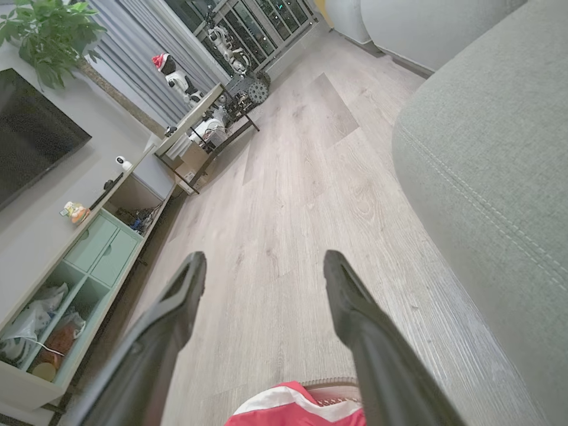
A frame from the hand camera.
Q1. what is distance of the surface at column 194, row 164 to the camera
A1. 2.48 m

Q2. what is distance of the surface at column 149, row 93 to the camera
A2. 3.50 m

Q3. what is distance of the surface at column 123, row 275 to the camera
A3. 1.68 m

Q4. what is distance of the surface at column 61, row 191 to the camera
A4. 1.98 m

Q5. what is distance of the surface at column 47, row 308 to the camera
A5. 1.36 m

